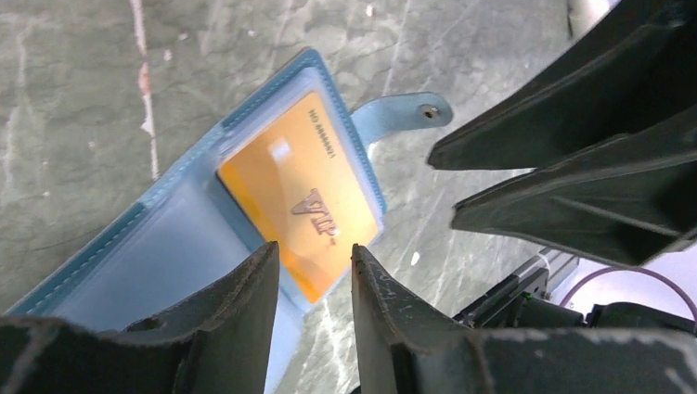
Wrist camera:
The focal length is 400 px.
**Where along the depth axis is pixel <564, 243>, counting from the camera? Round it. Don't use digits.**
sixteen centimetres

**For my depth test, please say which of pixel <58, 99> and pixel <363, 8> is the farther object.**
pixel <363, 8>

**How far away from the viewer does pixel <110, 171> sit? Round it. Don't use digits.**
thirteen centimetres

